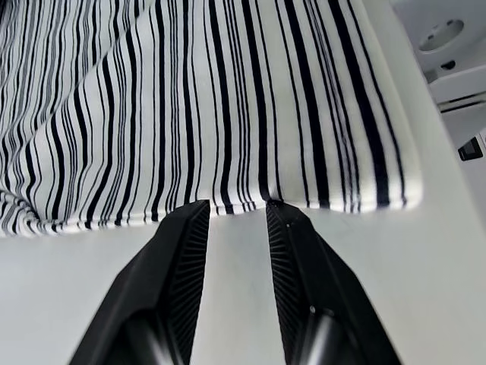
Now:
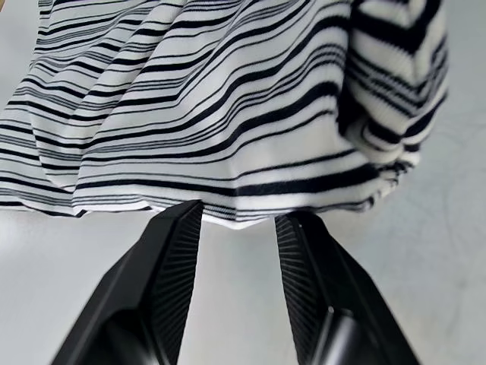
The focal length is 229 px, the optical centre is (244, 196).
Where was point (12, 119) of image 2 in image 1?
out of view
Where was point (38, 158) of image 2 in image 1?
out of view
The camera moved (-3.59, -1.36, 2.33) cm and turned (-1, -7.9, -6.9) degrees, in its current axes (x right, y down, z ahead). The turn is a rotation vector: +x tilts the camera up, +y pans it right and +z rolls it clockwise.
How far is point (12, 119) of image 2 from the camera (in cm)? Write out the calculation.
Same point in image 1: out of view, so can't triangulate
Estimated depth: about 18.0 cm
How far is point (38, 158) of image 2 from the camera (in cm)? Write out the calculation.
Same point in image 1: out of view, so can't triangulate
Estimated depth: about 17.0 cm
